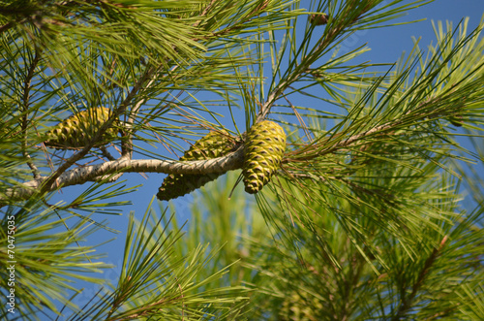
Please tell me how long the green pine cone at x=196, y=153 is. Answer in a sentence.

At full length, the green pine cone at x=196, y=153 measures close to 7.8 centimetres.

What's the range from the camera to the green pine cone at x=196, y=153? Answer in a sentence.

The depth at the green pine cone at x=196, y=153 is 64.9 centimetres.

